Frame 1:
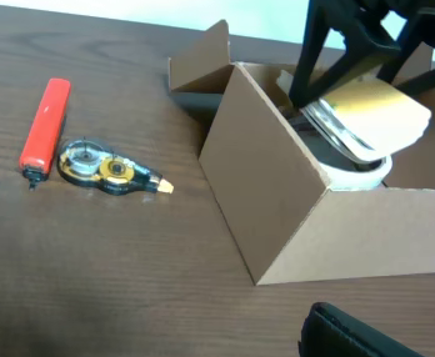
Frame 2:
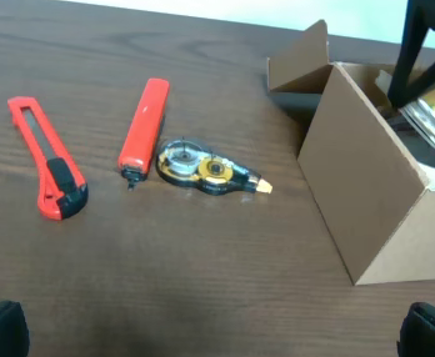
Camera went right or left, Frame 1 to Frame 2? left
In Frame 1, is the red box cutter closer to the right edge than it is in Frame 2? no
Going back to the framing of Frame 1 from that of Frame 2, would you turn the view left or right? right
